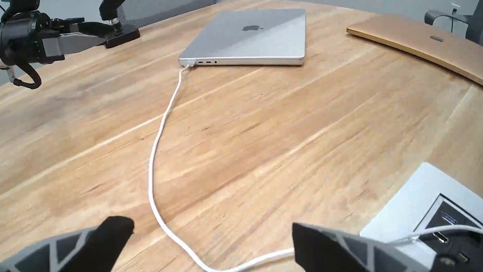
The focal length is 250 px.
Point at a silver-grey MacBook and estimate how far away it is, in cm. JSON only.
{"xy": [265, 36], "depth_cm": 47.0}
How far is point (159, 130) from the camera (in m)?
0.317
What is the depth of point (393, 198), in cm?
20.1
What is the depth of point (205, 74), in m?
0.418
